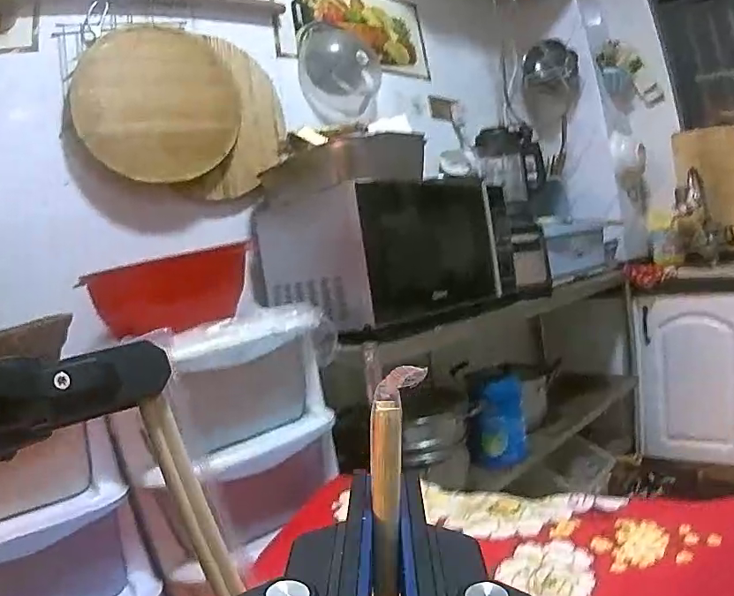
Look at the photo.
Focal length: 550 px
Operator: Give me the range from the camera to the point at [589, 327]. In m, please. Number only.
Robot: 1.794
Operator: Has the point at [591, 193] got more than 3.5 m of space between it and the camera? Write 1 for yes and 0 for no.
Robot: 0
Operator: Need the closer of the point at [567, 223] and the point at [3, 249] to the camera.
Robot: point at [3, 249]
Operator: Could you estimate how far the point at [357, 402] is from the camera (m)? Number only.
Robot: 1.109
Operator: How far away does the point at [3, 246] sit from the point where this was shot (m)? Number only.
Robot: 0.830
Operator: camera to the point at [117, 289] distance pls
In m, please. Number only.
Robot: 0.736
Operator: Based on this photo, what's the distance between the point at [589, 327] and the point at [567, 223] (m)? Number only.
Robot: 0.468
